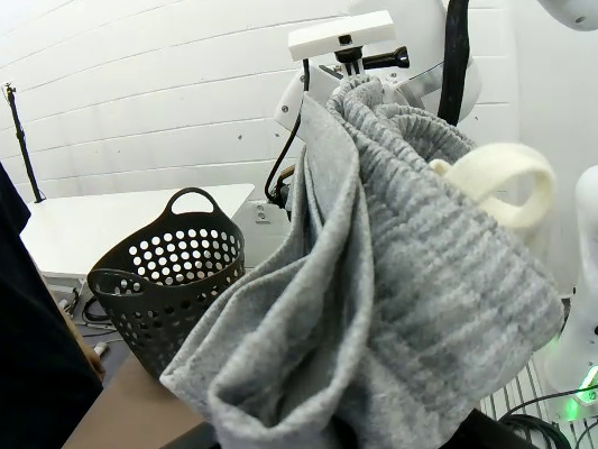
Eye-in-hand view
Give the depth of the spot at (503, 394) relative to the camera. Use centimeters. ~64 centimetres
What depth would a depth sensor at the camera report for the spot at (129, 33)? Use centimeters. ~162 centimetres
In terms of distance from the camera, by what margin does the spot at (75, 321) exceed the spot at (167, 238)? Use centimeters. ~149 centimetres
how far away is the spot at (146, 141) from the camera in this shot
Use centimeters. ~185 centimetres
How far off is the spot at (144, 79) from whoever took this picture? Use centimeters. ~171 centimetres
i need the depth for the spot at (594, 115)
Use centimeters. ~135 centimetres
